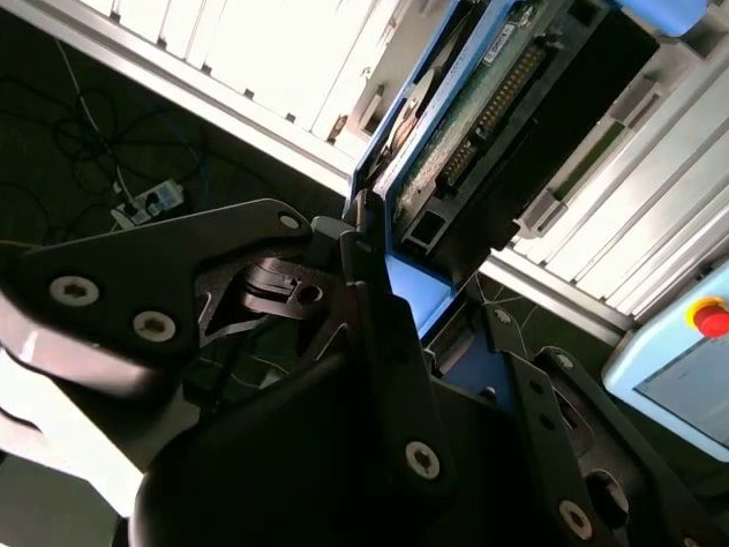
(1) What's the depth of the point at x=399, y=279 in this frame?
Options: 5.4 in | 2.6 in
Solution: 5.4 in
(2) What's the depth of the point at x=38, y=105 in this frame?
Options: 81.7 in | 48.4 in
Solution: 48.4 in
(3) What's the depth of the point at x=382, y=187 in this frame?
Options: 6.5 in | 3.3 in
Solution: 6.5 in
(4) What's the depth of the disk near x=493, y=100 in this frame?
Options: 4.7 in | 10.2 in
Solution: 4.7 in
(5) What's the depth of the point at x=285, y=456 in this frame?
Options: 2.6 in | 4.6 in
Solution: 2.6 in
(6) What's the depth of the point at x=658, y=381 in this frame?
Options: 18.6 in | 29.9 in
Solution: 18.6 in
